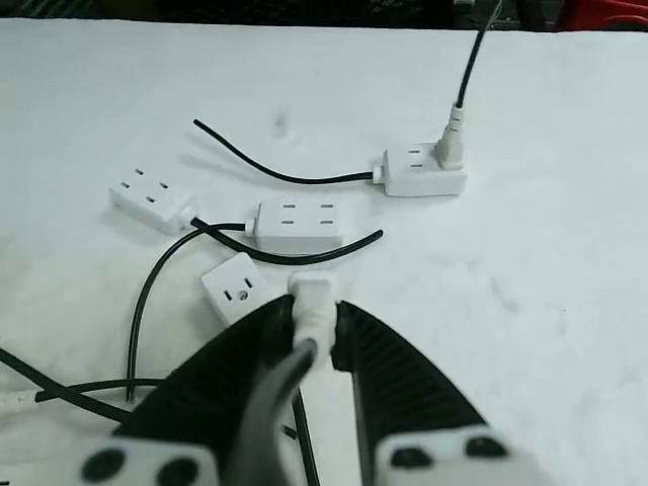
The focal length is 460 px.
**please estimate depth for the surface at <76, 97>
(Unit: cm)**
That's 37.1 centimeters.

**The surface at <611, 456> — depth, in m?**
Roughly 0.197 meters.

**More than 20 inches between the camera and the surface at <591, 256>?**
no

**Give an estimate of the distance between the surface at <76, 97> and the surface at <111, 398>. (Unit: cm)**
Just about 25.6 centimeters.

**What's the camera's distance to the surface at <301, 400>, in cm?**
Estimated at 21.8 centimeters.

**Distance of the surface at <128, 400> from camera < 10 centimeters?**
no

